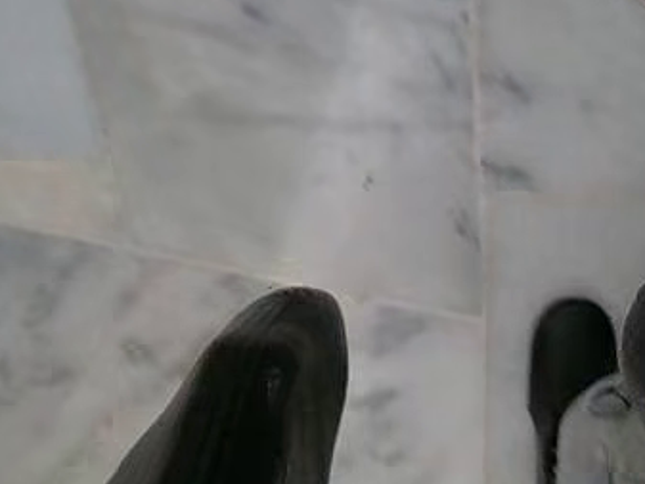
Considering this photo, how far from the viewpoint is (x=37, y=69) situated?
28.07 inches

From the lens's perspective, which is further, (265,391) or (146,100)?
(146,100)

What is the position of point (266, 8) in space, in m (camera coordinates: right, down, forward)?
(-0.045, -0.196, 0.671)

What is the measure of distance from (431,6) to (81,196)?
1.117 feet

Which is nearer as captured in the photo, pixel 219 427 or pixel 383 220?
pixel 219 427

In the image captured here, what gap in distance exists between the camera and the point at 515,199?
62.8 cm

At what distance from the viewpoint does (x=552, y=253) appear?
2.040ft

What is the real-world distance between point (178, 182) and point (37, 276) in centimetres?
15.1

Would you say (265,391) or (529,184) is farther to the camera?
(529,184)

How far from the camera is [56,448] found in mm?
713

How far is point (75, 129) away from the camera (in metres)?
0.71

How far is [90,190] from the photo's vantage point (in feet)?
2.31

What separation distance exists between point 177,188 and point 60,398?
0.21m

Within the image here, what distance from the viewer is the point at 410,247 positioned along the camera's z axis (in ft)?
2.12

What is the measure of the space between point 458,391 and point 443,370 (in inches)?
0.86

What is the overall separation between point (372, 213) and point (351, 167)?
42 millimetres

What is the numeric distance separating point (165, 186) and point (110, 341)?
0.469ft

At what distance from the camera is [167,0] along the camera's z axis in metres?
0.69

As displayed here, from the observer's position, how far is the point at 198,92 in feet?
2.24

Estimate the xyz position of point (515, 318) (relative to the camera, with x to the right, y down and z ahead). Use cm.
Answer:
(16.0, 6.4, 62.8)

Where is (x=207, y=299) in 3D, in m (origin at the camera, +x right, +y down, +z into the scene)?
(-0.096, 0.050, 0.683)
